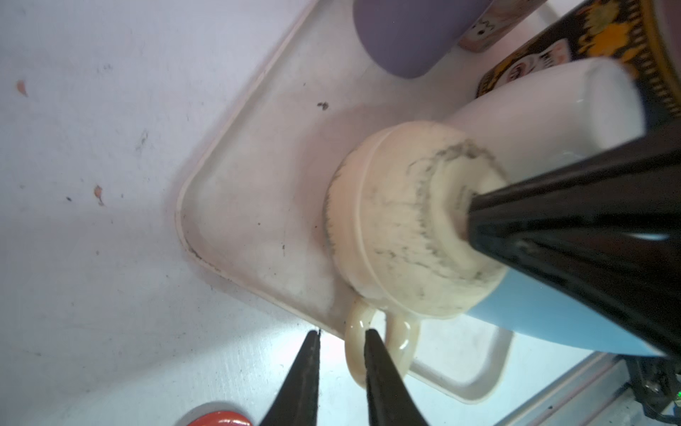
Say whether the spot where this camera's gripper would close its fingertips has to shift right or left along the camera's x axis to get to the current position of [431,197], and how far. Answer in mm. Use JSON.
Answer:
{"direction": "right", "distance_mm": 36}

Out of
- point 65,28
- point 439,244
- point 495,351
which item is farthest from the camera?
point 495,351

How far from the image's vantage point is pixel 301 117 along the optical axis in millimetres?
172

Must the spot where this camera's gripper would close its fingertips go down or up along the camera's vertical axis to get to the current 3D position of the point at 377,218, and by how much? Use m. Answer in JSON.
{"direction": "up", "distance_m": 0.047}

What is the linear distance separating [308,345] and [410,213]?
2.32 inches

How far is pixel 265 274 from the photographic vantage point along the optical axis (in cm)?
15.4

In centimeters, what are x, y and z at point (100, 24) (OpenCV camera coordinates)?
(-14.3, -10.2, 14.1)

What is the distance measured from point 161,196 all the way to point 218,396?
0.383 feet

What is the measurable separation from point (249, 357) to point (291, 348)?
0.026 metres

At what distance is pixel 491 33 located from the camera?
0.213 meters

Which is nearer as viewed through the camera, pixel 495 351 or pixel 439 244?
pixel 439 244

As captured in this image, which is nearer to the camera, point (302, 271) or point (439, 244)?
point (439, 244)

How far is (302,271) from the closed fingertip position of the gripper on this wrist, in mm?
73

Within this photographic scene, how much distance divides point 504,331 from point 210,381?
23.0 cm

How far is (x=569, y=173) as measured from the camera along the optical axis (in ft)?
0.229

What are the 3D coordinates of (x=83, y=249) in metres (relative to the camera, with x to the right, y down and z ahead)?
(-0.140, 0.020, 0.129)

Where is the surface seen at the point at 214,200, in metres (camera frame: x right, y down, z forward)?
(-0.080, -0.005, 0.148)

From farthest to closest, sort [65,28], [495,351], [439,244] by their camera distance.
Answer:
[495,351], [65,28], [439,244]

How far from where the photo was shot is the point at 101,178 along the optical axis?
0.440 ft

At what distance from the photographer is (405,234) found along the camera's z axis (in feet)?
0.309

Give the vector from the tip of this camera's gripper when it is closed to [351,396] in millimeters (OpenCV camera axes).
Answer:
(7, 72, 73)

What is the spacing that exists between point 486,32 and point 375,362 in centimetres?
26.4

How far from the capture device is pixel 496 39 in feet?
0.729

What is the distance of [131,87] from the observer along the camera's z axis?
0.143 metres

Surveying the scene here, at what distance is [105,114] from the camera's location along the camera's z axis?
0.451 feet

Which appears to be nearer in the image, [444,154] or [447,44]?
[444,154]
